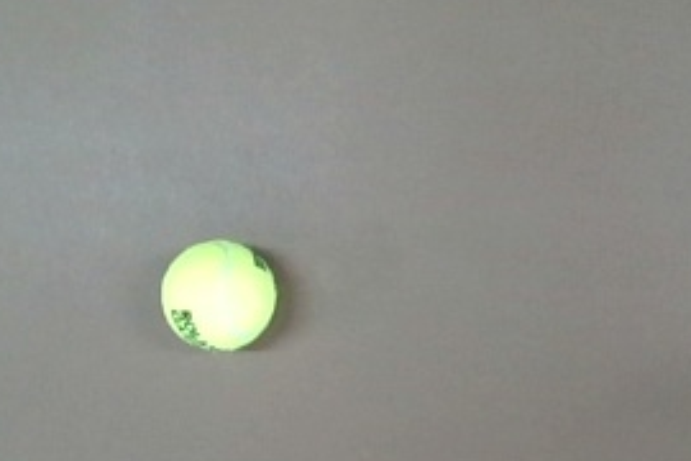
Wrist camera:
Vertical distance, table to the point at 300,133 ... 0.0 centimeters
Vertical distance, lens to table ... 64.1 centimeters
